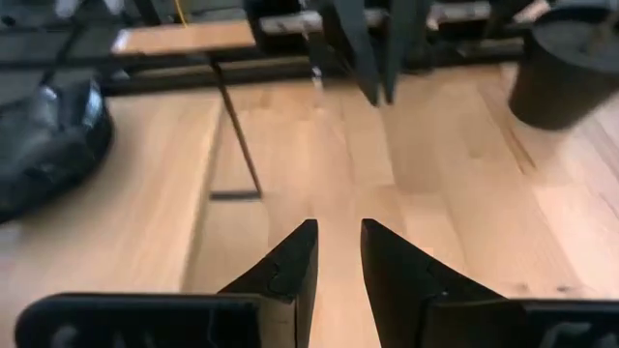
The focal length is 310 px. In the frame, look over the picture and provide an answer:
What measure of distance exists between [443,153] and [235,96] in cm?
29.0

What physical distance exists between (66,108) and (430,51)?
42.5 centimetres

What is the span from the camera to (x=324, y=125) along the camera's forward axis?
0.406 meters

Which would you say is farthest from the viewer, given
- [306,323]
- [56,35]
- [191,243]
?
[56,35]

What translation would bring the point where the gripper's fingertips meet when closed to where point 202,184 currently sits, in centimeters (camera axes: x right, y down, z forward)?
(-7.5, -1.5, 7.6)

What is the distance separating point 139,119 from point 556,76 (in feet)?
1.276

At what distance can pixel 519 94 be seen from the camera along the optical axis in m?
0.373

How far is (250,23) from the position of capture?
235 mm

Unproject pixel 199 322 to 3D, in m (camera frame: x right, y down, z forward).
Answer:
(-0.013, 0.017, 0.036)

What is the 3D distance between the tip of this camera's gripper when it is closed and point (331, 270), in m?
0.202

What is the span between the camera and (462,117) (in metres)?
0.399

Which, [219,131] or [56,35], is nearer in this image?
[219,131]

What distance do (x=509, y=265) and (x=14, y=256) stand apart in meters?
0.365

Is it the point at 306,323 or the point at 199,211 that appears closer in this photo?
the point at 306,323

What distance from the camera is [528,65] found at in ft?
1.122

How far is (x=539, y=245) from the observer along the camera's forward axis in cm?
29.9

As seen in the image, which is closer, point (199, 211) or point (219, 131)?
point (199, 211)

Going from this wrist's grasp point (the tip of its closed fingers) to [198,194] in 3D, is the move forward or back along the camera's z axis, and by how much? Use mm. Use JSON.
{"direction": "forward", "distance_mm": 71}

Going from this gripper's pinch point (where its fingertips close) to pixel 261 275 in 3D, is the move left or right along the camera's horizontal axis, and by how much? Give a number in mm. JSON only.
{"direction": "left", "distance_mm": 21}

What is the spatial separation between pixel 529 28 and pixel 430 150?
0.165m

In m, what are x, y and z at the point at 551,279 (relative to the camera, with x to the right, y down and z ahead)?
(0.216, 0.093, 0.280)

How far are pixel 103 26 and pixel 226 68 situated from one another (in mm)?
2260

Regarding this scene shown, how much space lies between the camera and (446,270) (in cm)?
6.9

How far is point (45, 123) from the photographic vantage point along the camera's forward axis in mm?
172

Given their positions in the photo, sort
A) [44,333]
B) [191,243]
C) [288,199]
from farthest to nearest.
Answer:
1. [288,199]
2. [191,243]
3. [44,333]

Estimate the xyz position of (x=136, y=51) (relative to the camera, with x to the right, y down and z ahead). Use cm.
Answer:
(-29.0, -20.7, 51.3)

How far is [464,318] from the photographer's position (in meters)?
0.047
